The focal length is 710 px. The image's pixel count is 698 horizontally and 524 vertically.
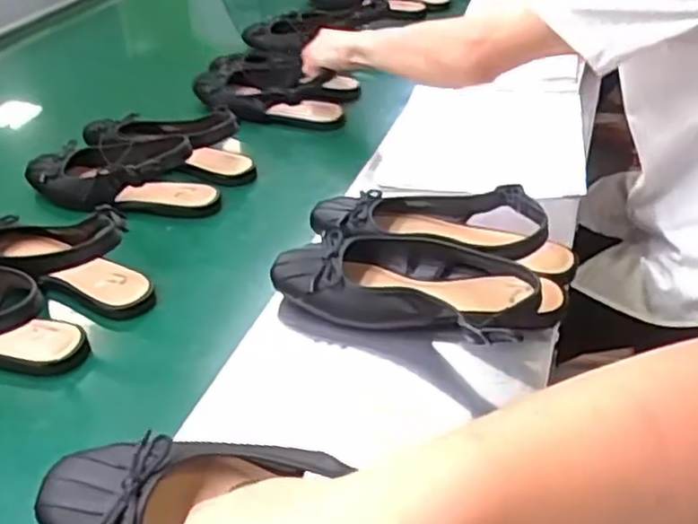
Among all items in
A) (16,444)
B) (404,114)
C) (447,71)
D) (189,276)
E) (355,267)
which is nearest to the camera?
(16,444)

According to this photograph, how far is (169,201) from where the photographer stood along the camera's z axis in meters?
0.821

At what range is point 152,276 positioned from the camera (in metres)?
0.711

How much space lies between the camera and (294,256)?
629mm

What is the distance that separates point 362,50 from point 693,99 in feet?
1.318

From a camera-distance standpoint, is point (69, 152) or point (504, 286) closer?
point (504, 286)

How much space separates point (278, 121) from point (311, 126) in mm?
52

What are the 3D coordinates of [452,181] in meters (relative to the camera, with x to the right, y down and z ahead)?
(0.171, -0.133, 1.171)

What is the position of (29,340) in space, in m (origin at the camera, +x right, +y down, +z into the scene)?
(-0.281, 0.069, 0.623)

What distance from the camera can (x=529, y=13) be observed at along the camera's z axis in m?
0.738

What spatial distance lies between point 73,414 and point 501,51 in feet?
1.847

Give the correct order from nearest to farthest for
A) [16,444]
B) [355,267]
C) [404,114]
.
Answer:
[16,444], [355,267], [404,114]

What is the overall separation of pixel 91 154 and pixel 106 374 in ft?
1.275

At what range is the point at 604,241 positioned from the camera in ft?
3.570

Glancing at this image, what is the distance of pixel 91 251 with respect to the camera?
0.651 metres

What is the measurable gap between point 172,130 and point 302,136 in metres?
0.186

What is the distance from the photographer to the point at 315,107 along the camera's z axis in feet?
3.295

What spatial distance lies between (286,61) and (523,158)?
40.2cm

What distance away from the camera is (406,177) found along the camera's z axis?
46.07 inches

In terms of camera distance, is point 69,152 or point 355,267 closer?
point 355,267

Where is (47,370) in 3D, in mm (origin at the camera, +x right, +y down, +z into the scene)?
(-258, 92, 605)

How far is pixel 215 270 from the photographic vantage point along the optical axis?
74.2 centimetres

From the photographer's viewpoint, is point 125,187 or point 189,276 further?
point 125,187
